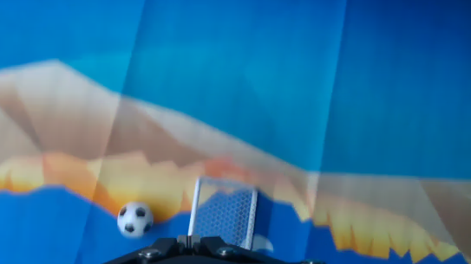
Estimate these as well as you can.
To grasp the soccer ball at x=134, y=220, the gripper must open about 33 mm.
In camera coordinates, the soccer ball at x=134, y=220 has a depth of 361 mm.
